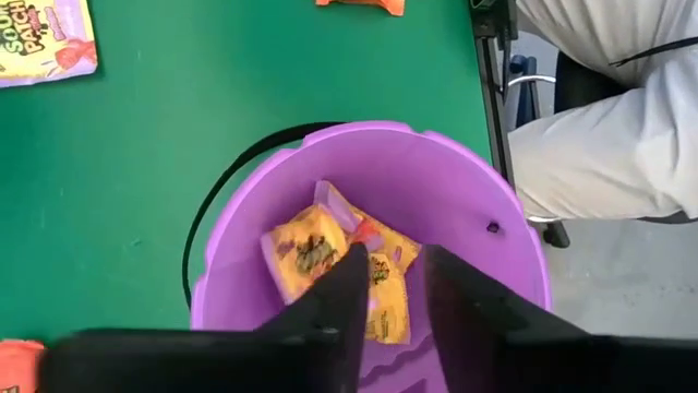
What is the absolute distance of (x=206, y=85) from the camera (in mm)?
290

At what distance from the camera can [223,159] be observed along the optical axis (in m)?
0.288

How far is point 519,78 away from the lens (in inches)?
46.07

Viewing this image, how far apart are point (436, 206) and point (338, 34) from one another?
0.600ft

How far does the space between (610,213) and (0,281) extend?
0.727 metres

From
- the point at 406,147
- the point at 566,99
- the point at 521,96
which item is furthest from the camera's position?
the point at 521,96

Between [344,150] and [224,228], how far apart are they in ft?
0.246

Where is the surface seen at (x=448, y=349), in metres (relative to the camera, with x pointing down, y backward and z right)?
(0.034, -0.080, 0.022)

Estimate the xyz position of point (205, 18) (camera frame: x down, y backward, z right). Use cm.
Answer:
(-15.3, -29.4, -12.3)

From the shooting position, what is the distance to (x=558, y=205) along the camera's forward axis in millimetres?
560

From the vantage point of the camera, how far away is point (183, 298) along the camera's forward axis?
275mm

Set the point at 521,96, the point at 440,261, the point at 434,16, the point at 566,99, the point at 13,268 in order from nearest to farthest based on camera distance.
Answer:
the point at 440,261
the point at 13,268
the point at 434,16
the point at 566,99
the point at 521,96

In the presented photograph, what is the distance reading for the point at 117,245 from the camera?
27.0 cm

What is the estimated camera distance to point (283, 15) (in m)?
0.305

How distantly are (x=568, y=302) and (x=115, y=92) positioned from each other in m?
1.423

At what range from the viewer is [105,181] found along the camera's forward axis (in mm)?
271

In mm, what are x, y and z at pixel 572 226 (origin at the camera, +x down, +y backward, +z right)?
(93, -1243, 780)

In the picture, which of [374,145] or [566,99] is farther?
[566,99]

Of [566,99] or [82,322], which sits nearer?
[82,322]

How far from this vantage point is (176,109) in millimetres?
284

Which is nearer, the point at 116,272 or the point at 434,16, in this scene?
the point at 116,272

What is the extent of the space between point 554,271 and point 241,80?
1276 mm

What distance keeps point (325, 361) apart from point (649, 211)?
2.215 ft
